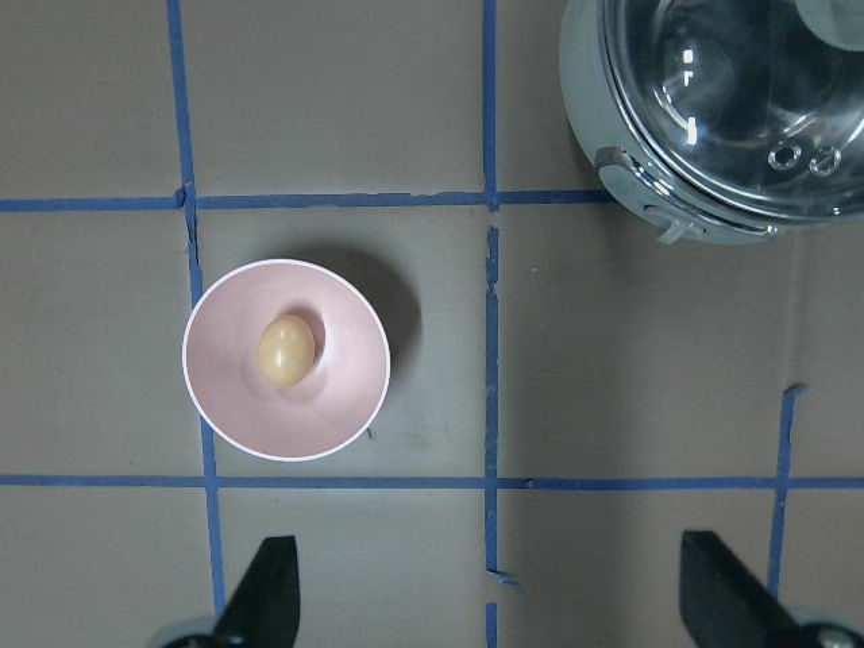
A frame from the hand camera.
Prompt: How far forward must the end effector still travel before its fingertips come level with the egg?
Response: 0.314 m.

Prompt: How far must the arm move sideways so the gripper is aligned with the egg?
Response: Left 0.127 m.

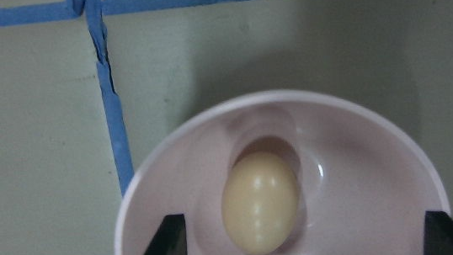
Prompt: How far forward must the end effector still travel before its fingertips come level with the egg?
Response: 0.041 m.

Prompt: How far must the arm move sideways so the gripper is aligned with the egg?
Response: Left 0.018 m.

